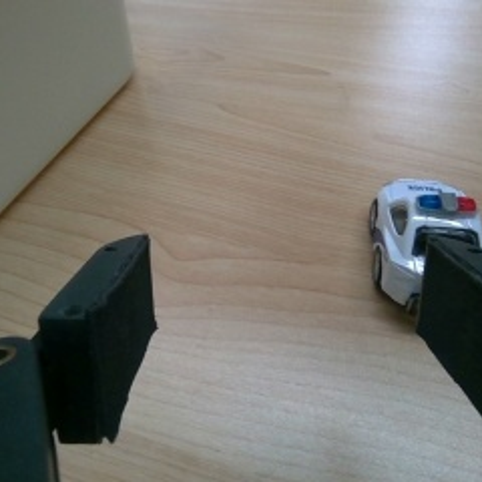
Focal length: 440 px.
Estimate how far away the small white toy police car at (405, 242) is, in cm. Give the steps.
Physical span: about 4.5 cm
Opposite edges: (372, 269), (465, 196)
Span in the image = sqrt((465 - 372)^2 + (269 - 196)^2) = 118 px
Distance from the camera = focal length * physical span / span in the image = 440 * 4.5 / 118 = 16.8 cm
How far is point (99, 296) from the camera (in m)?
0.072
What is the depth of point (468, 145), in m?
0.235
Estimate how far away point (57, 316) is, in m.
0.067
